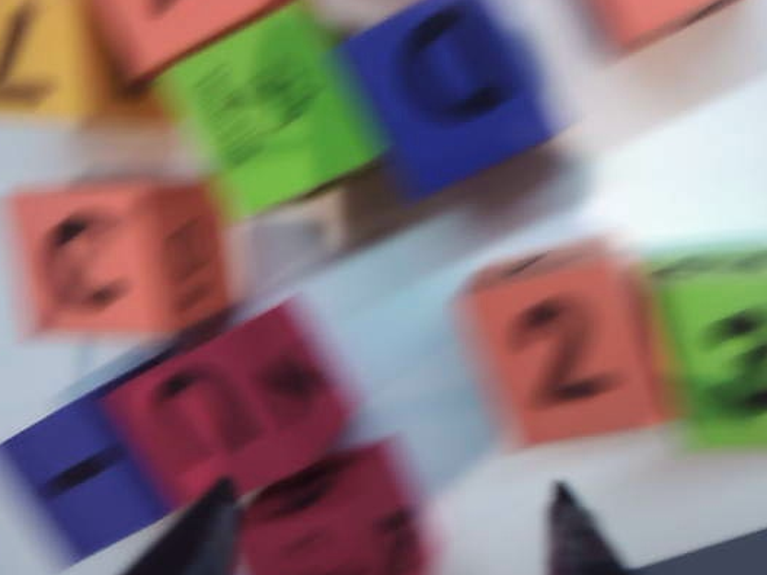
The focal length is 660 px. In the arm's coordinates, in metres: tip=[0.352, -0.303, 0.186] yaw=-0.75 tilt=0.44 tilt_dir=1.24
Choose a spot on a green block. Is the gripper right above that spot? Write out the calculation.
Green block: at (269, 101)
Where the gripper would land: (486, 339)
Gap right in the picture ≈ -0.066 m
Gap up in the picture ≈ 0.067 m
Picture right, in the arm's axes = (cos(yaw), sin(yaw)) = (cos(-0.75), sin(-0.75)) = (0.732, -0.682)
Picture up, in the arm's axes = (-sin(yaw), cos(yaw)) = (0.682, 0.732)
Move = gap right × picture right + gap up × picture up = -0.066 × (0.732, -0.682) + 0.067 × (0.682, 0.732) = (-0.003, 0.094) m
Goal = tip + move = (0.352, -0.303) + (-0.003, 0.094) = (0.349, -0.209) m
Length of the move = √((-0.003)² + 0.094²) = 0.094 m
Lined up (within 0.02 m)? 0.094 ≥ 0.02, so no
